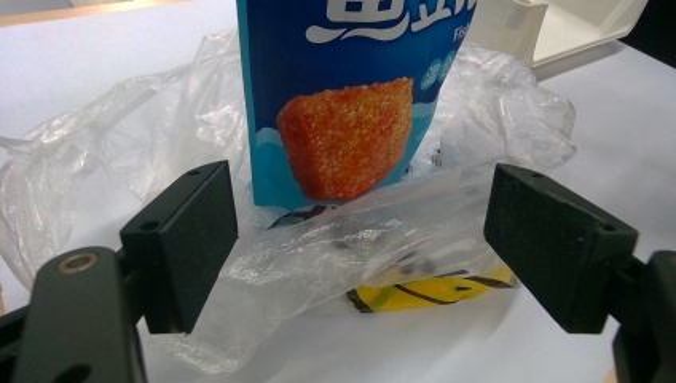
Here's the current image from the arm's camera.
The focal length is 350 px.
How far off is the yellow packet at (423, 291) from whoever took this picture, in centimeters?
19.4
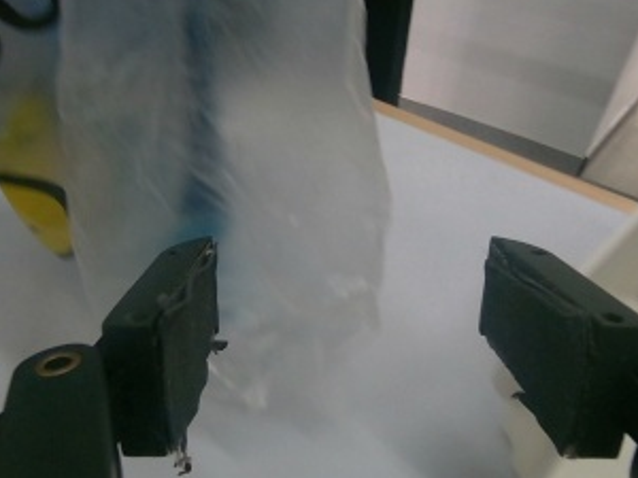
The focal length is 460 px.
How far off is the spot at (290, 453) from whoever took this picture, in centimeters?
22.5
